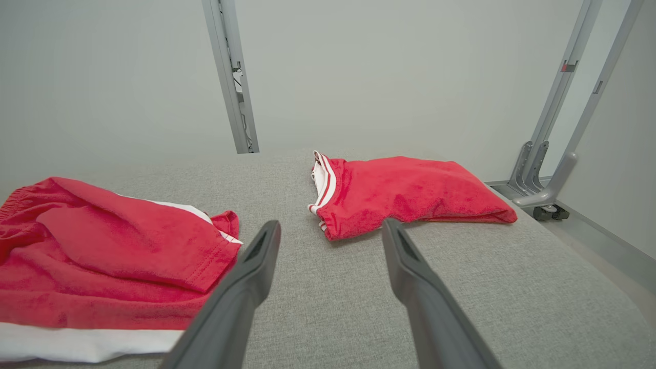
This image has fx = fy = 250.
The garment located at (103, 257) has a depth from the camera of 20.1 centimeters.
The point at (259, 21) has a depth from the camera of 62.6 centimeters.
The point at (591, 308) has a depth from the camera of 21.3 centimeters.
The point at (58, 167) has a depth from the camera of 71.3 centimeters.
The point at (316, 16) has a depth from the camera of 63.9 centimeters.
